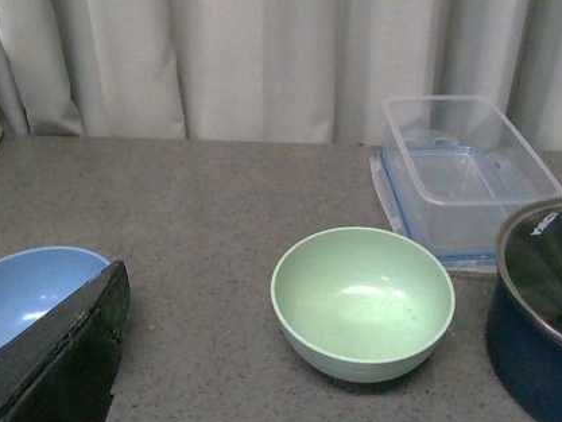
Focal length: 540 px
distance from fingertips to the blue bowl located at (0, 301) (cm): 41.1
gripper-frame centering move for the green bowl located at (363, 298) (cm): right: 4.7 and down: 25.7
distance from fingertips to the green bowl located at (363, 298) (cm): 36.1
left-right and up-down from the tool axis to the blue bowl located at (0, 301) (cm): left: 24.2 and down: 24.1
